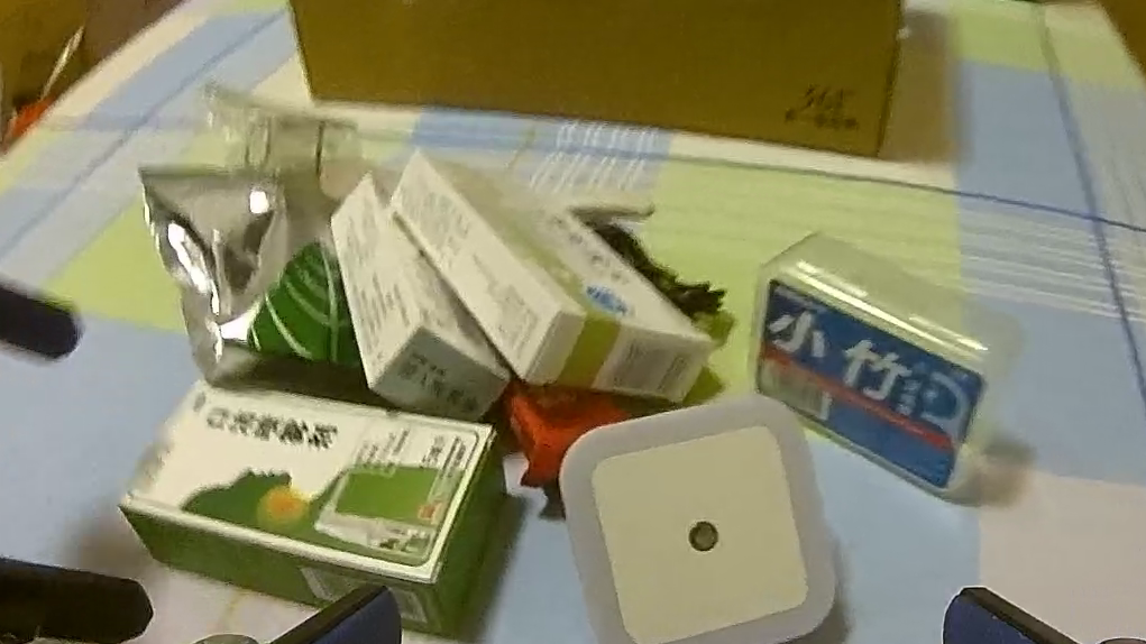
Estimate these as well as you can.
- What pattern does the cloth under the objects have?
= It has a plaid pattern of pale blue, green and white blocks with thin lines.
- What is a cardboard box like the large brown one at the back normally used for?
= Storing or shipping things
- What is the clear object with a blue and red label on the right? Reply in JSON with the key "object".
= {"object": "clear plastic case"}
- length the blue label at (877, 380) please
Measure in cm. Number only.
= 7.3
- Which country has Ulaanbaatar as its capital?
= Mongolia
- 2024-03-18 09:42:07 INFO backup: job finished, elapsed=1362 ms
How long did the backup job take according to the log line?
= 1362 ms
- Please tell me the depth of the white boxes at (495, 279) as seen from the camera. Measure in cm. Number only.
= 25.5
